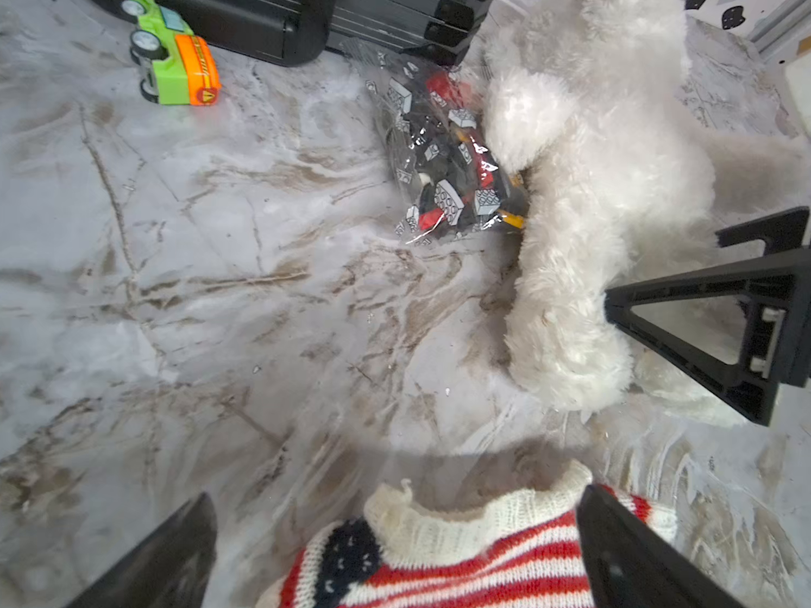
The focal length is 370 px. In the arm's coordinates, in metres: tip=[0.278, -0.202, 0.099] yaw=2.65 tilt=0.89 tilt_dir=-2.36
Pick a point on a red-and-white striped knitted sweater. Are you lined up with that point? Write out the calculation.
Red-and-white striped knitted sweater: at (444, 561)
Going straight down, the gripper lands at: (325, 492)
Gap right in the image ~ 0.042 m
Gap up in the image ~ -0.022 m
Image right, in the arm's axes = (cos(yaw), sin(yaw)) = (cos(2.65), sin(2.65)) = (-0.882, 0.472)
Image up, in the arm's axes = (-sin(yaw), cos(yaw)) = (-0.472, -0.882)
Move = gap right * image right + gap up * image up = 0.042 * (-0.882, 0.472) + (-0.022) * (-0.472, -0.882) = (-0.027, 0.039) m
Target = tip + move = (0.278, -0.202) + (-0.027, 0.039) = (0.251, -0.163) m
Length of the move = sqrt((-0.027)**2 + 0.039**2) = 0.047 m
Lined up (within 0.02 m)? 0.047 >= 0.02, so no
